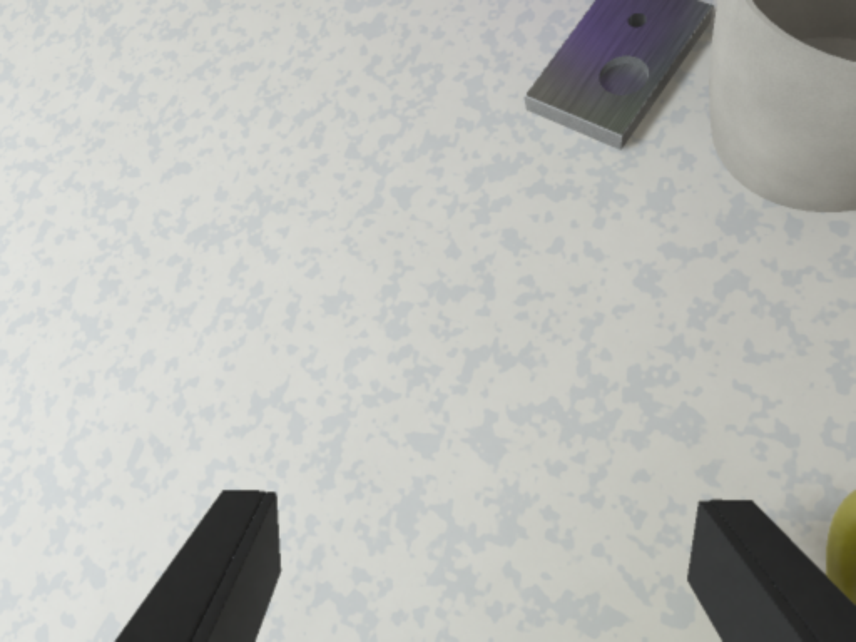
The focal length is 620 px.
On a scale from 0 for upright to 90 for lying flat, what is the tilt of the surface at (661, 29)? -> 90°.
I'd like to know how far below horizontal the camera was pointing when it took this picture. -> 65°.
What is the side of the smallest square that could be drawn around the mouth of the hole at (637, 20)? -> 0.3 inches.
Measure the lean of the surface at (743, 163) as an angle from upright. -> 9°.
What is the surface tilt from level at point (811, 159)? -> 85°.
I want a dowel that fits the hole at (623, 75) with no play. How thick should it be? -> 0.9 inches.
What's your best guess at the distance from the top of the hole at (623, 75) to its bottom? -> 0.2 inches.
